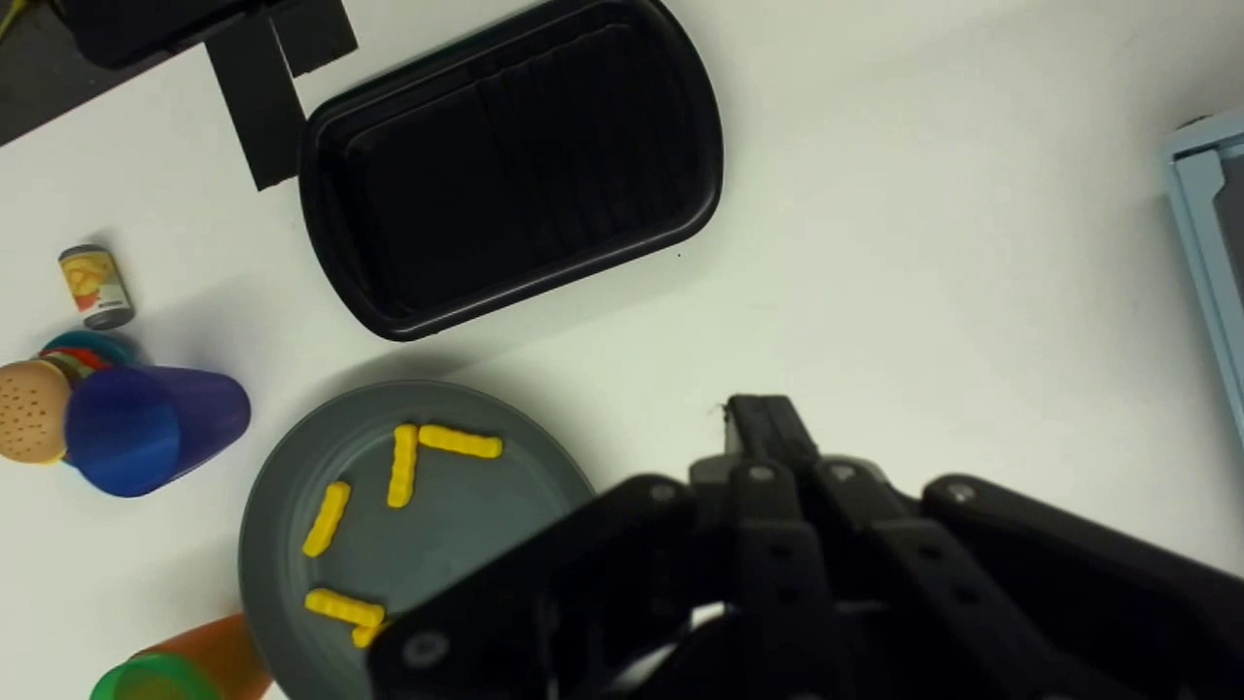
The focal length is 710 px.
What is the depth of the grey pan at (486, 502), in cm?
46.8
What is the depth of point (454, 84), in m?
0.437
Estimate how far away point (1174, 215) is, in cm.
35.9
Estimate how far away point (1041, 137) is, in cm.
39.0
